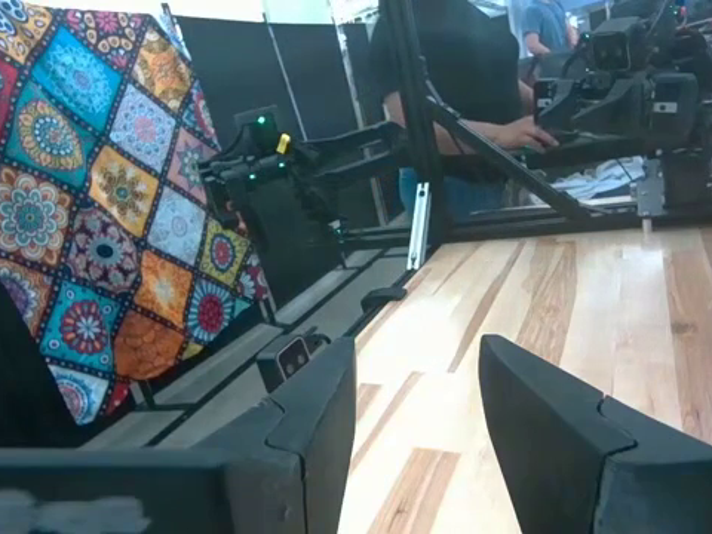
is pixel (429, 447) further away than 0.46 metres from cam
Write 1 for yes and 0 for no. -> 0
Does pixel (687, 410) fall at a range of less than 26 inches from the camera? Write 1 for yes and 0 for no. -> 1
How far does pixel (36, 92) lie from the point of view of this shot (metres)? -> 1.89
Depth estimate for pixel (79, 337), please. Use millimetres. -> 2008
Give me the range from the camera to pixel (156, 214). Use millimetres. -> 2301
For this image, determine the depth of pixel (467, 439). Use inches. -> 14
